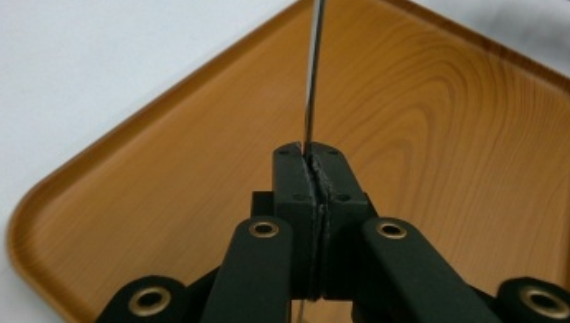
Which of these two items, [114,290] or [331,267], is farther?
[114,290]

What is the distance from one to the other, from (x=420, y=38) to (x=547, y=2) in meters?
0.239

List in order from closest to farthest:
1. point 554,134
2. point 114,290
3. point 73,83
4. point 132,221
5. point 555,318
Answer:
point 555,318, point 114,290, point 132,221, point 73,83, point 554,134

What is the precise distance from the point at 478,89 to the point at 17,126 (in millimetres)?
346

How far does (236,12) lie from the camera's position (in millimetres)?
321

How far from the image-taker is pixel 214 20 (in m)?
0.307

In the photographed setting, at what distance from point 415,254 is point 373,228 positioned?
10 mm

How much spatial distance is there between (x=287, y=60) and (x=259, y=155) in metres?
0.100

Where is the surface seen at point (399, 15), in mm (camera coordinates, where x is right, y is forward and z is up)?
(116, 359, 147)

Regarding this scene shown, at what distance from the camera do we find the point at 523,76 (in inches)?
13.17

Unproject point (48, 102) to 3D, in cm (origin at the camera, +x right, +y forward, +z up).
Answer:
(-15.5, 22.7, 3.8)

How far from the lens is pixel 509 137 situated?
28.0cm

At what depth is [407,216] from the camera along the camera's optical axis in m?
0.220

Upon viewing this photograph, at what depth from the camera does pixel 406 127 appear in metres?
0.265

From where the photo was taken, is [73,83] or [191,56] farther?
[191,56]

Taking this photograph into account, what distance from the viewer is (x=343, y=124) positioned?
10.08 inches

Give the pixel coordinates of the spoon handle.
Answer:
[315, 58]

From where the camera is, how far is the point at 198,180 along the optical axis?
20.9cm
